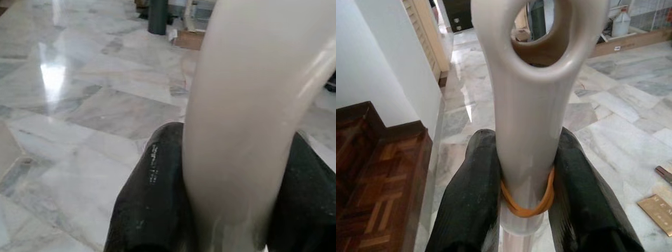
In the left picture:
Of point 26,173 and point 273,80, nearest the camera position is point 273,80.
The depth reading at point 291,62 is 8.3 centimetres.
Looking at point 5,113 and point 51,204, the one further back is point 5,113.
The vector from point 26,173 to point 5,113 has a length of 35.4 centimetres.
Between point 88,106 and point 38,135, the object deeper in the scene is point 88,106.
